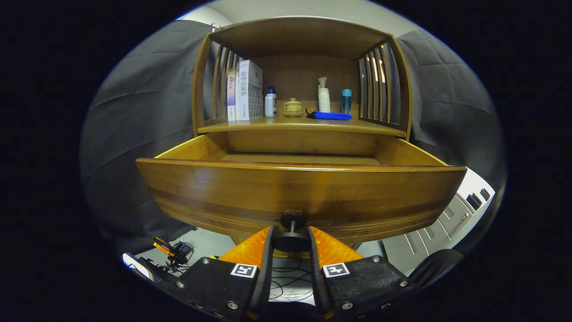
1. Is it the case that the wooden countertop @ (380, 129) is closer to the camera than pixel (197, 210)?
No
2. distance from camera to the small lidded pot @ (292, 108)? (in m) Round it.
About 0.49 meters
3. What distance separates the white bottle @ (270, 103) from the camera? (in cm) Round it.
About 47 centimeters
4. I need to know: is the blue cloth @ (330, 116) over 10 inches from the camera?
Yes
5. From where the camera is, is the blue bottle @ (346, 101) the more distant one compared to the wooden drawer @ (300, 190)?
Yes
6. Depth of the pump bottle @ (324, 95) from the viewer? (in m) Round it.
About 0.49 meters
